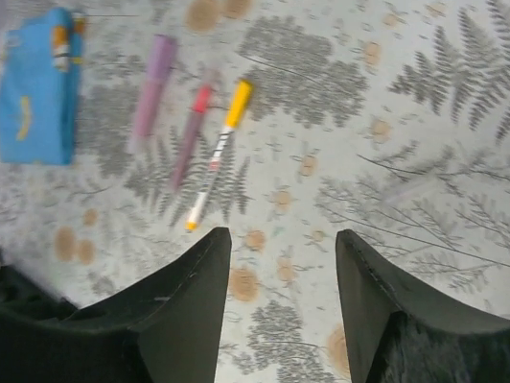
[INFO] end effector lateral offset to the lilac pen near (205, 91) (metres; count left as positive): 0.072
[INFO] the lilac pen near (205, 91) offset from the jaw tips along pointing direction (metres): 0.229
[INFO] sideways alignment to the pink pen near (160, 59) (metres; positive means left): 0.118
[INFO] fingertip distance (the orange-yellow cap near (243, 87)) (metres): 0.230
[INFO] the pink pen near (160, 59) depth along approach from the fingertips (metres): 0.266
